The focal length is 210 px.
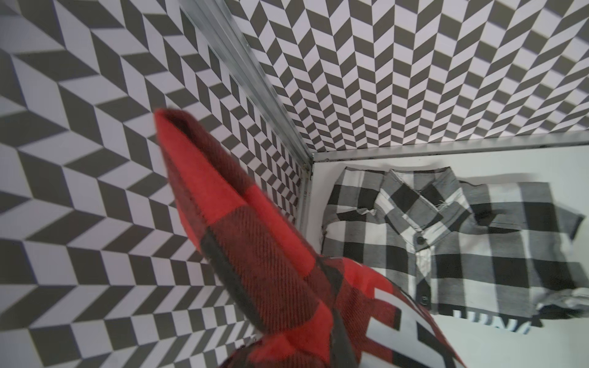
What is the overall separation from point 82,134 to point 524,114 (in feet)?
1.82

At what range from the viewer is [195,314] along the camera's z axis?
241mm

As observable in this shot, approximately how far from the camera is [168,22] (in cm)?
21.3

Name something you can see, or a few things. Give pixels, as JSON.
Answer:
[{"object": "carried shirt", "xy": [255, 242]}]

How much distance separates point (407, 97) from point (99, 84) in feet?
1.24

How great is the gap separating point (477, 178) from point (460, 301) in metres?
0.21

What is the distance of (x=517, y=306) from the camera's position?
0.912ft

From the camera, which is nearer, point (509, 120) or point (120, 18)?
point (120, 18)

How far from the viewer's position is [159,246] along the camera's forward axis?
0.680ft

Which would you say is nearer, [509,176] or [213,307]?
[213,307]

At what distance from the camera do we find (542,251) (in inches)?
11.30

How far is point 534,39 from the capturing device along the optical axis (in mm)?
236

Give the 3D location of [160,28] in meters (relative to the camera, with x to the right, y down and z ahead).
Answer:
(-0.141, -0.151, 0.207)

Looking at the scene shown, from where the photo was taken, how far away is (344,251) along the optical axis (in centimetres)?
35.8

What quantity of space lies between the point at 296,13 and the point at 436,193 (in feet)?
1.09

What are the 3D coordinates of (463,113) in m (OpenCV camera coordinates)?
(0.272, -0.117, 0.343)

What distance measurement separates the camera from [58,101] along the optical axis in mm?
147
